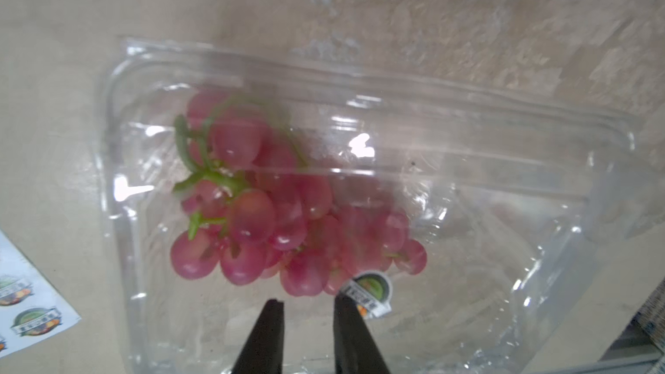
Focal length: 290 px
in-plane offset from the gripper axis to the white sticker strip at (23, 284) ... Left: 6.3 in and down: 1.8 in.
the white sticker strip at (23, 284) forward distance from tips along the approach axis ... 2.0 in.
